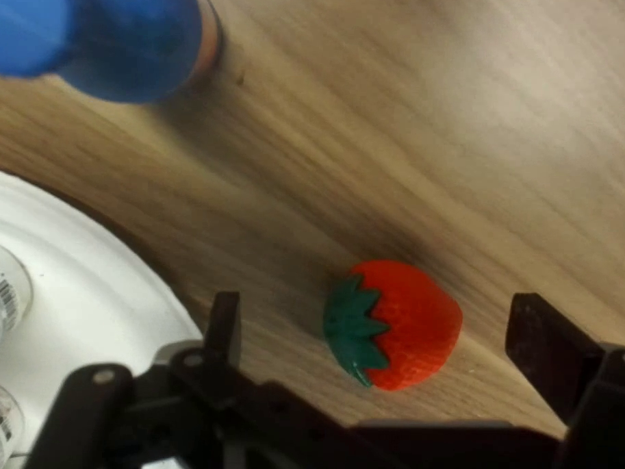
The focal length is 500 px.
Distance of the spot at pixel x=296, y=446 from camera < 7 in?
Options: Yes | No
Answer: Yes
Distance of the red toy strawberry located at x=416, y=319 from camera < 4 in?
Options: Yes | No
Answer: No
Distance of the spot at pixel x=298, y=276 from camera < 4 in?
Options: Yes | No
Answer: No
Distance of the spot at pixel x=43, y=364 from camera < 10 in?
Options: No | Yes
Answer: Yes
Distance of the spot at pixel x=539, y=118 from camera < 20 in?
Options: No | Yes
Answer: Yes
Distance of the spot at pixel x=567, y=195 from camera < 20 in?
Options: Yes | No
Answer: Yes
